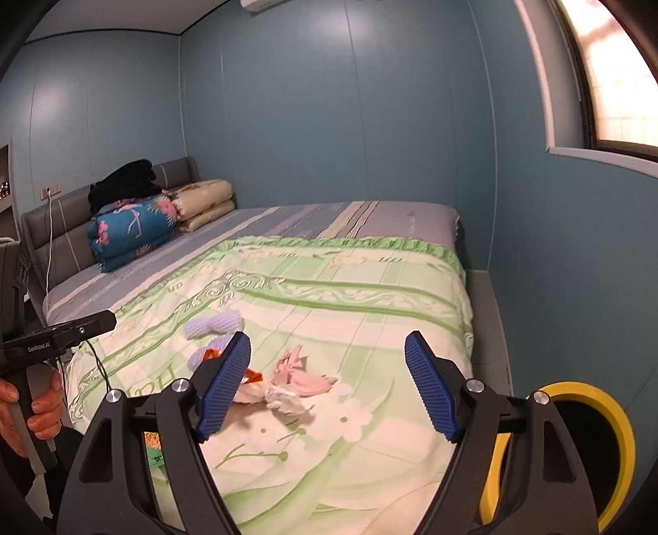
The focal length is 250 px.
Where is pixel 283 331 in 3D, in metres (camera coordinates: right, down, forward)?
(-0.093, 0.132, 0.503)

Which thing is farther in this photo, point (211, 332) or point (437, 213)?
point (437, 213)

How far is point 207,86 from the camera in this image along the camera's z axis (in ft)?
5.65

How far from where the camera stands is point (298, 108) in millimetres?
1563

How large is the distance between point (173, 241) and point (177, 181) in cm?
91.1

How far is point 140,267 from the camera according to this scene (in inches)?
44.57

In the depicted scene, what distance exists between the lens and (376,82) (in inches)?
50.70

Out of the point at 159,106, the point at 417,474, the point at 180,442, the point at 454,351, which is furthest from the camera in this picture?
the point at 159,106

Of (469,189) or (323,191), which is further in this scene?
(323,191)

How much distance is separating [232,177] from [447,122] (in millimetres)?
1783

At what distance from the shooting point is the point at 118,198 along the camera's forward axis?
3.803 ft

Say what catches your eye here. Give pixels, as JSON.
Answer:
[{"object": "yellow-rimmed bin", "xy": [617, 416]}]

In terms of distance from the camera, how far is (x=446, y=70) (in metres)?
1.07

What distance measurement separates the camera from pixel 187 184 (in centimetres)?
212.3

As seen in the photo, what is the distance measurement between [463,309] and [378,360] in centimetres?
28.7

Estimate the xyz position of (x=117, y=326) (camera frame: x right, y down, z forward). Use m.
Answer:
(-0.652, 0.180, 0.561)

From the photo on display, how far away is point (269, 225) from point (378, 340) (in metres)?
1.18

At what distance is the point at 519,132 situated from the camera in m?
0.75
